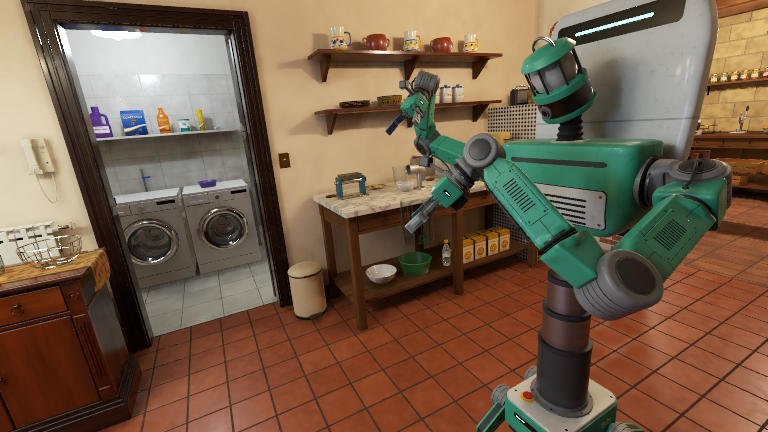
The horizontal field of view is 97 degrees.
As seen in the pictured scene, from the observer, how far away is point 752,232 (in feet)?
11.46

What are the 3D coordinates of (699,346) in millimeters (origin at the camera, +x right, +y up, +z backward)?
(1804, -746, -1953)

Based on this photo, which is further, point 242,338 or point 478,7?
point 478,7

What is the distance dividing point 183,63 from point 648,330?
4.59 metres

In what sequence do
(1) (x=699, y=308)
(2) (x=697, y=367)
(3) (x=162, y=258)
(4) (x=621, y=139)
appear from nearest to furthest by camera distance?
(4) (x=621, y=139) < (2) (x=697, y=367) < (1) (x=699, y=308) < (3) (x=162, y=258)

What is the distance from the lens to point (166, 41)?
343.1 centimetres

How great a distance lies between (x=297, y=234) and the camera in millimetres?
2680

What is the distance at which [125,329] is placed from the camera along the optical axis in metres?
2.24

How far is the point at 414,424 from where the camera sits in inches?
62.80

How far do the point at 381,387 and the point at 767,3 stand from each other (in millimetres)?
6373

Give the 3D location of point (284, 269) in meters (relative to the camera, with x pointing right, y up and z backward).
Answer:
(-0.779, -0.419, -2.675)

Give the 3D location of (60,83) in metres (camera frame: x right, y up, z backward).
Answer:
(-1.768, 0.724, -1.866)

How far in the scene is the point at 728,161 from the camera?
3.76 meters

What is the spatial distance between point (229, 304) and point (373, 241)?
1313mm

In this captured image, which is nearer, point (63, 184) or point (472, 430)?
point (472, 430)

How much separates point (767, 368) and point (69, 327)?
343.6cm

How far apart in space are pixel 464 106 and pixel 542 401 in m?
2.61

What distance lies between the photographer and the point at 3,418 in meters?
1.52

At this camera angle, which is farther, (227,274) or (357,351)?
(227,274)

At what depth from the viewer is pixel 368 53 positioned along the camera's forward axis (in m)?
2.39

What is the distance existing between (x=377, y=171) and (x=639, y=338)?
211.9cm

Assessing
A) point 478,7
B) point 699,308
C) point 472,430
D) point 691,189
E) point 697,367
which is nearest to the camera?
point 691,189

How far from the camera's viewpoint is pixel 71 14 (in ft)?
6.02
